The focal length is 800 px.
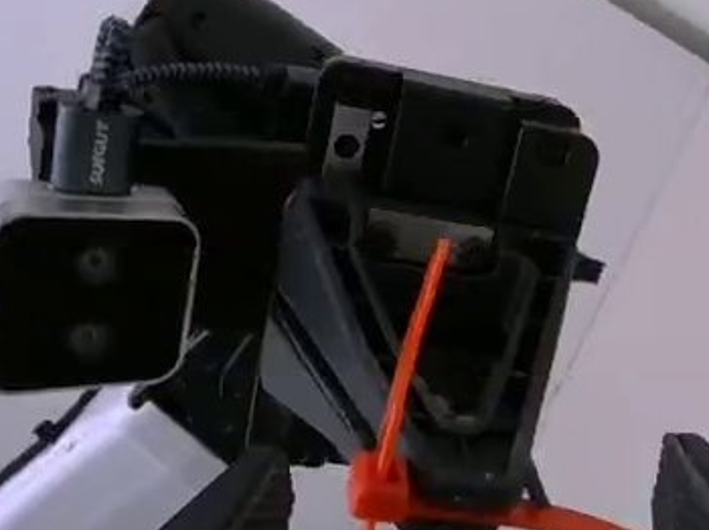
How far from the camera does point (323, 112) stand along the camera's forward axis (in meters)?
0.189

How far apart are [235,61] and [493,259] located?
11.7cm

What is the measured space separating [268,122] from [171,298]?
0.253 ft

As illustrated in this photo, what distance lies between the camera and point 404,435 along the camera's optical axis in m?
0.129

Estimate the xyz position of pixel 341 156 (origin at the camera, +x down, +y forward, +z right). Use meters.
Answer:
(-0.026, 0.191, -0.003)

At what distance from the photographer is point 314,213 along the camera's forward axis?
0.172 m

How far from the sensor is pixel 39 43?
82.0 centimetres

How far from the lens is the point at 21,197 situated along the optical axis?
17.7 cm

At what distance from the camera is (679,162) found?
882 mm

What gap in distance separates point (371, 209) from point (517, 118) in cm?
4.1

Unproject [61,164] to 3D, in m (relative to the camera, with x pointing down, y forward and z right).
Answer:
(-0.022, 0.179, -0.062)

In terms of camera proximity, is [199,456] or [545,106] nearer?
[545,106]

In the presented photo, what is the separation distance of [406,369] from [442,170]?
0.065m

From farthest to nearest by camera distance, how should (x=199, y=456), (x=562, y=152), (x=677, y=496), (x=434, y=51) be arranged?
(x=434, y=51)
(x=199, y=456)
(x=562, y=152)
(x=677, y=496)

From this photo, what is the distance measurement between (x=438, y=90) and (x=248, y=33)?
0.094 meters

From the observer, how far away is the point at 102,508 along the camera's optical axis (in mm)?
309

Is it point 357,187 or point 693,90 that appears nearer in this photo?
point 357,187

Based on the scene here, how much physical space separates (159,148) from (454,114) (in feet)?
0.231

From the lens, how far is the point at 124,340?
0.188 metres

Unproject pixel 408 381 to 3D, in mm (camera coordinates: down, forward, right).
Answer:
(19, 135, 9)

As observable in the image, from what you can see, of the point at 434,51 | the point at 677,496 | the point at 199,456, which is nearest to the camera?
the point at 677,496

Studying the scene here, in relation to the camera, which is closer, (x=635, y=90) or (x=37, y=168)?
(x=37, y=168)

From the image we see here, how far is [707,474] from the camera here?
0.253 feet
